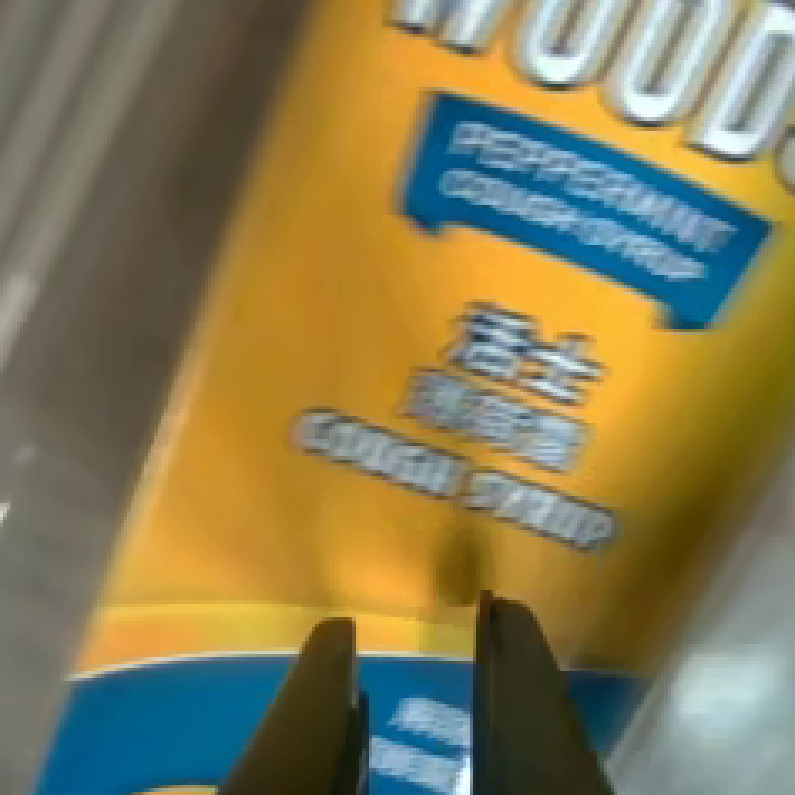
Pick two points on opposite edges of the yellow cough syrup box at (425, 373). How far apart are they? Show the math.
Actual size ≈ 5.3 cm
Edge pixels: (215, 268), (728, 525)
Apparent size = sqrt((728 - 215)^2 + (525 - 268)^2) = 574 px
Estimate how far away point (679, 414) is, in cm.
9.8
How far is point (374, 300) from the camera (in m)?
0.09
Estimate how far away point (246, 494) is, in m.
0.10
